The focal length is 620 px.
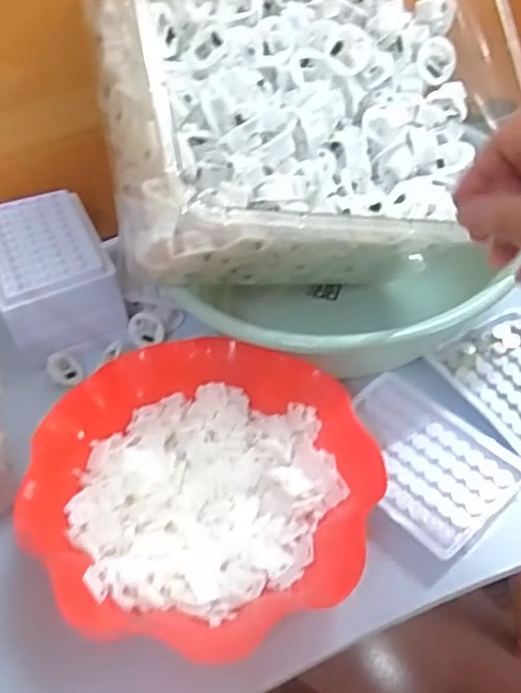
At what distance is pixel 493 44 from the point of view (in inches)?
19.72

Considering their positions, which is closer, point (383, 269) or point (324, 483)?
point (324, 483)

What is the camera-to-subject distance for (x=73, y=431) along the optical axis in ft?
1.43

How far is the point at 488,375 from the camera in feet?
1.65

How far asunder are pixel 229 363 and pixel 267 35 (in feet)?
0.81

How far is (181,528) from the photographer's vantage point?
1.317 ft

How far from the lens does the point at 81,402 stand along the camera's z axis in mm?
438

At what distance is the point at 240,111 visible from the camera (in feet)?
1.43

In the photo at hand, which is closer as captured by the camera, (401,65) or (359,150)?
(359,150)

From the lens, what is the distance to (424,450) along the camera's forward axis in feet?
1.49

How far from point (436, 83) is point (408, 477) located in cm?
31.1

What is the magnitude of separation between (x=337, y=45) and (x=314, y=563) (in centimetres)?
36.5

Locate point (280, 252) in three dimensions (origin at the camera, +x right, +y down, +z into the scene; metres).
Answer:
(0.012, -0.061, 0.421)

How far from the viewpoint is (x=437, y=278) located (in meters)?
0.56

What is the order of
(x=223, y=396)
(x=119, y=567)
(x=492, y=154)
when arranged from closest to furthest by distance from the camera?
(x=492, y=154) < (x=119, y=567) < (x=223, y=396)

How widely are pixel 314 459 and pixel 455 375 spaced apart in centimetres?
15.2

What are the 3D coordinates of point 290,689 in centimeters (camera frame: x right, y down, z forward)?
(4.1, 46.6, 80.1)

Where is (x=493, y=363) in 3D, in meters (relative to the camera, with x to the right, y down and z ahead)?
(0.185, 0.015, 0.509)

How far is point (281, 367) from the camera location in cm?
45.9

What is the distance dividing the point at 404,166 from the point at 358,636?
335 mm

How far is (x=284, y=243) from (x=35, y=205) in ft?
0.90

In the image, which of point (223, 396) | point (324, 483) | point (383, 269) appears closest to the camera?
point (324, 483)
